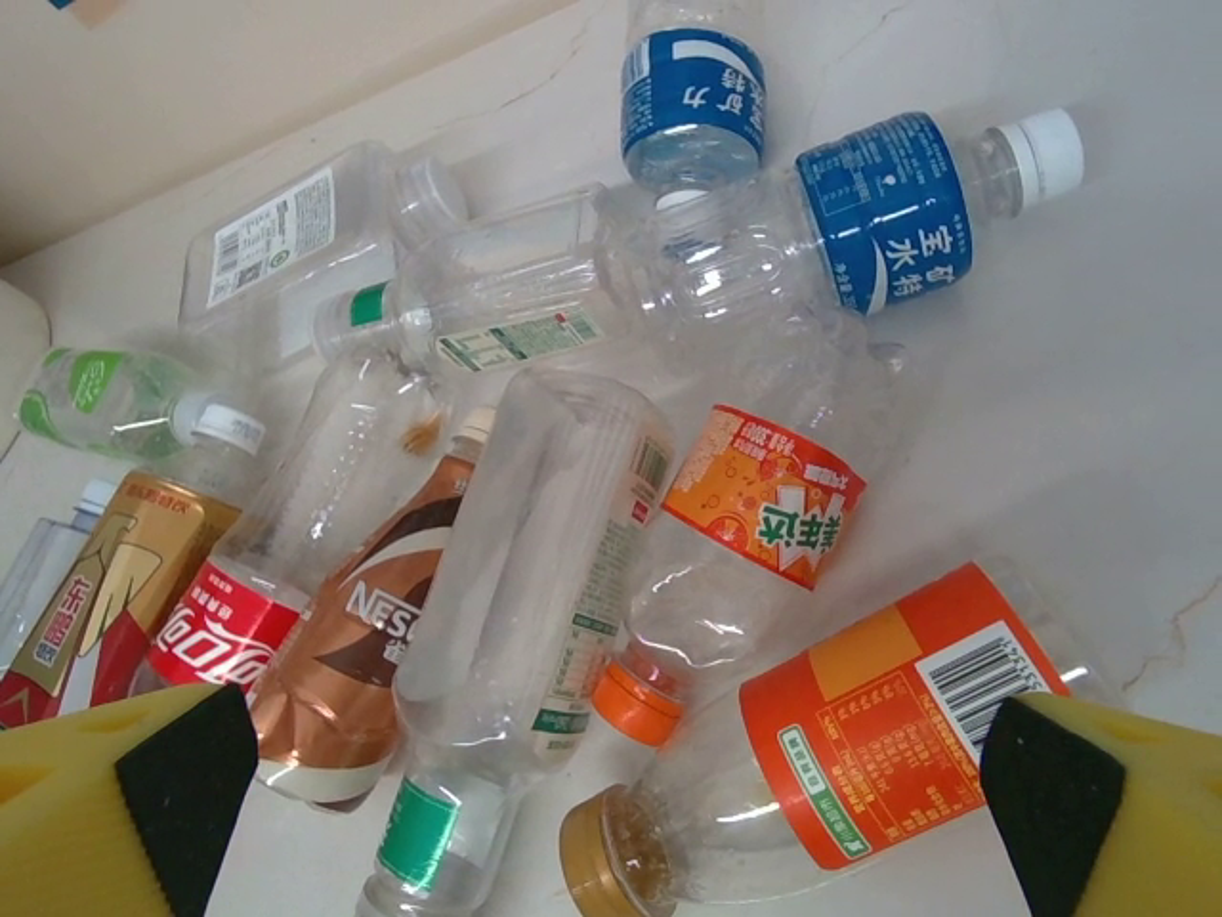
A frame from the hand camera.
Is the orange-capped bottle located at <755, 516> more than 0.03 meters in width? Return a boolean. True
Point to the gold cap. <615, 854>
